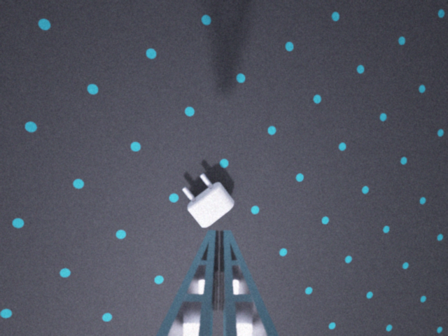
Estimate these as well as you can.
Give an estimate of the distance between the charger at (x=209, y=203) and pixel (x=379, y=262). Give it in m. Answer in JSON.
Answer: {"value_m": 0.214}
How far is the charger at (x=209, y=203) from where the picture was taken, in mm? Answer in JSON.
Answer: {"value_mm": 171}
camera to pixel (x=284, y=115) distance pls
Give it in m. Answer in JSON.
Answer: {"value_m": 0.197}
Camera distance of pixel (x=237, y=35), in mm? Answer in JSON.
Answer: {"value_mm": 182}
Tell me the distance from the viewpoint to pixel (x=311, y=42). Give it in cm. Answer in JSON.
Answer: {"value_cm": 19.4}
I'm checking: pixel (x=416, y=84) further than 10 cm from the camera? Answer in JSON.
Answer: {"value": true}
